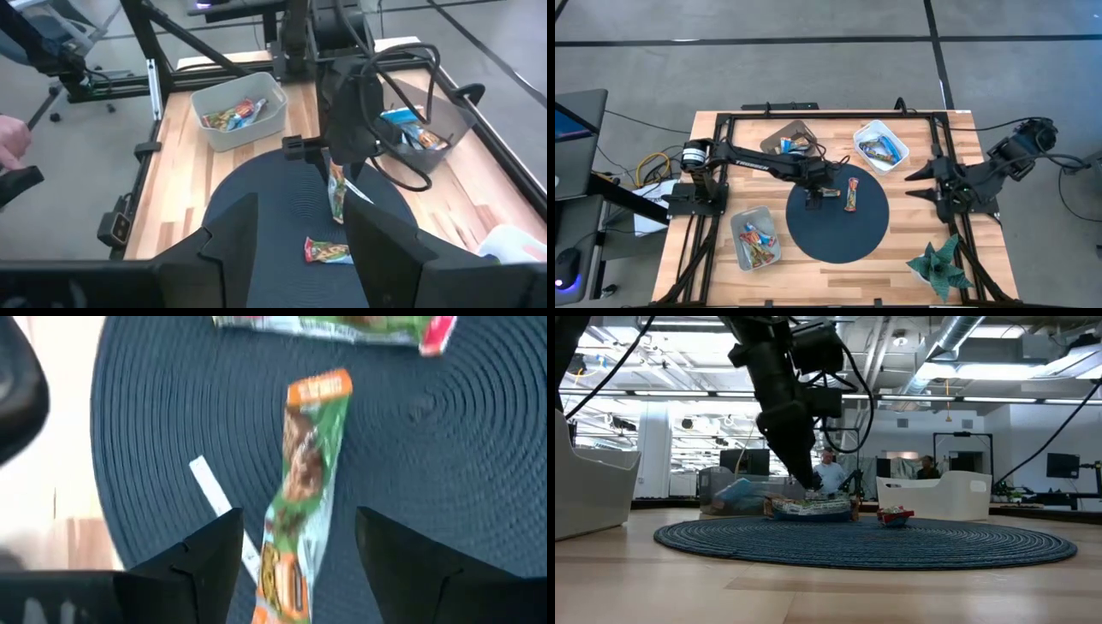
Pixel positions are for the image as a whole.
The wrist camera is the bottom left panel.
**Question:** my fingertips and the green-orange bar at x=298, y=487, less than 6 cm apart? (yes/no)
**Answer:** yes

